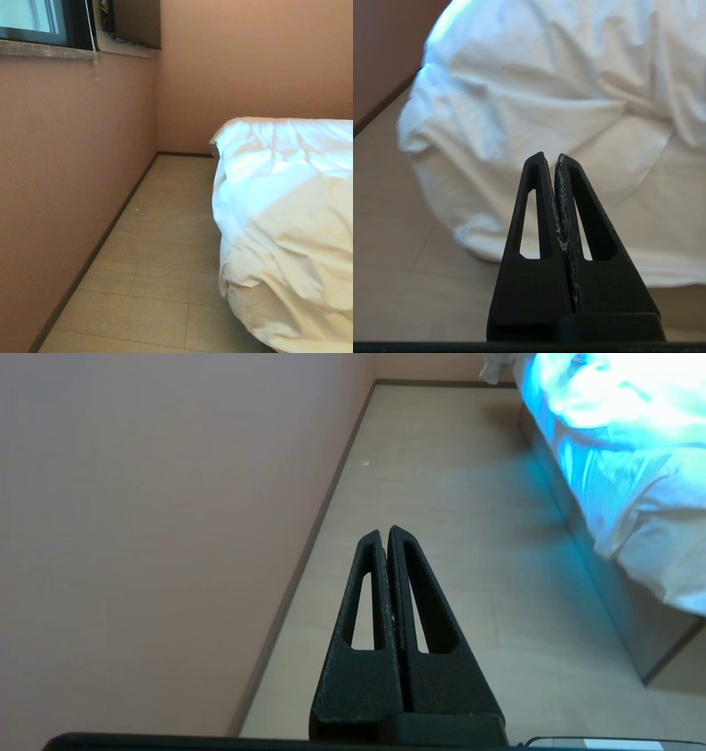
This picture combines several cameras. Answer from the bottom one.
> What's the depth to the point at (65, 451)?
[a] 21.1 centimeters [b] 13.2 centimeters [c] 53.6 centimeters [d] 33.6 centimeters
[d] 33.6 centimeters
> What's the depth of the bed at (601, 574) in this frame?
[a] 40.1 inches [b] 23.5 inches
[a] 40.1 inches
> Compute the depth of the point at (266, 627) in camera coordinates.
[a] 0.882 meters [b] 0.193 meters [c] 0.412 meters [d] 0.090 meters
[a] 0.882 meters
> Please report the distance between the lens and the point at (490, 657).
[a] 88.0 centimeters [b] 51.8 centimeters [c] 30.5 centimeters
[a] 88.0 centimeters
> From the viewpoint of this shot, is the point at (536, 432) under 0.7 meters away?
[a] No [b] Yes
[a] No
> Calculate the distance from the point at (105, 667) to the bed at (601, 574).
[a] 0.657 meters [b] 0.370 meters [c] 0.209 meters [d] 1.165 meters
[d] 1.165 meters
